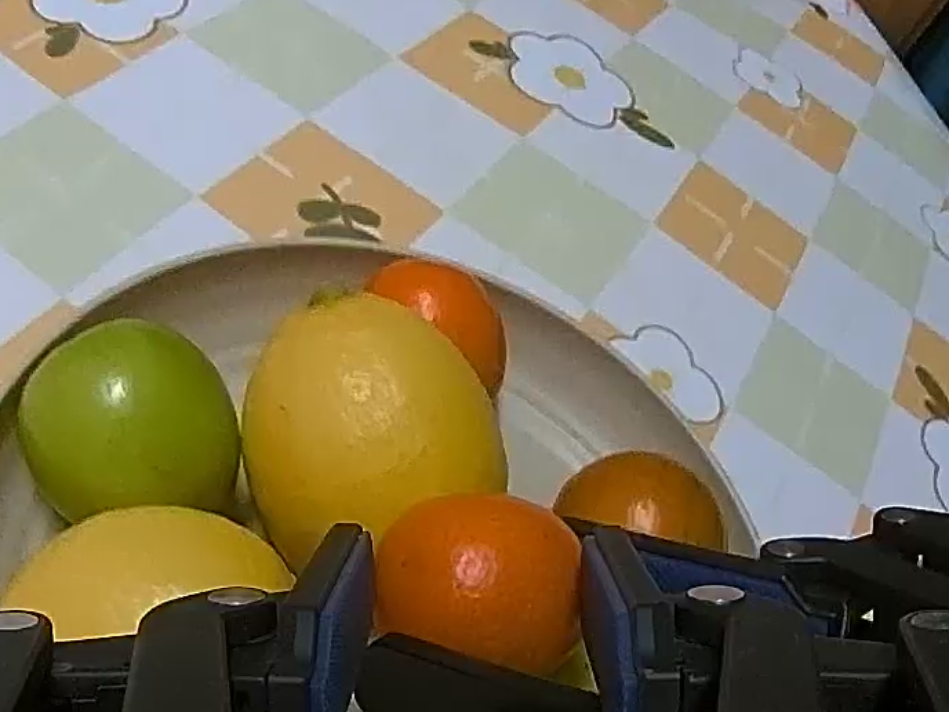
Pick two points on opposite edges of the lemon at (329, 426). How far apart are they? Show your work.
Real size ≈ 5.0 cm
Opposite edges: (244, 461), (473, 369)
Apparent size = √((473 - 244)² + (461 - 369)²) = 247 px
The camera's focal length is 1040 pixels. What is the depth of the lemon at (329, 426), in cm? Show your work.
Depth = focal length · real size / apparent size = 1040 · 5.0 / 247 = 21.1 cm
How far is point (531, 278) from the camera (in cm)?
32.0
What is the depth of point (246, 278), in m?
0.25
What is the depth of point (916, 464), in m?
0.34
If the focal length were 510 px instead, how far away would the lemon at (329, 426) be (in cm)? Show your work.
Depth = focal length · real size / apparent size = 510 · 5.0 / 247 = 10.3 cm
